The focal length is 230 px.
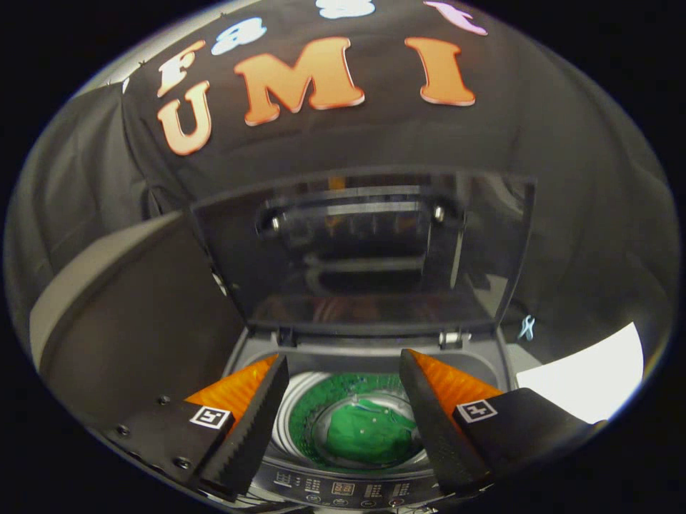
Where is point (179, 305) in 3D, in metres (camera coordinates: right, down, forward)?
(-0.220, 0.073, 0.253)

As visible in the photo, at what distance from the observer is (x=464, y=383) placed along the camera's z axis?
93 mm

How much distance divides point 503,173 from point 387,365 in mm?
683

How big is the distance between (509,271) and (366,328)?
193mm

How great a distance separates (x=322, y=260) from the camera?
0.246 meters

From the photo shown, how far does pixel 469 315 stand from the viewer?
252mm

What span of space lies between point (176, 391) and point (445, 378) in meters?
0.328

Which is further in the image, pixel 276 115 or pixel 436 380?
pixel 276 115

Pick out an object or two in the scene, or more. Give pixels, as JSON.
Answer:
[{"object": "washing machine", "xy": [342, 488]}]

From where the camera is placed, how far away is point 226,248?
0.835ft

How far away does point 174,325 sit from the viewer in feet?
0.779

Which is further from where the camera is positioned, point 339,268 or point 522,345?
point 522,345

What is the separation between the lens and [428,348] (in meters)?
0.261

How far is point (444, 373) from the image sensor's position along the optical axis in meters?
0.108

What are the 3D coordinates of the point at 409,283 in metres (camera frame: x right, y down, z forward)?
(0.072, 0.032, 0.245)

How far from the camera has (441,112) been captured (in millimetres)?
482

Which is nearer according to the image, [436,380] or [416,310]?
[436,380]

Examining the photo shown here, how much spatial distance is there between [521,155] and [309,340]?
0.794 meters
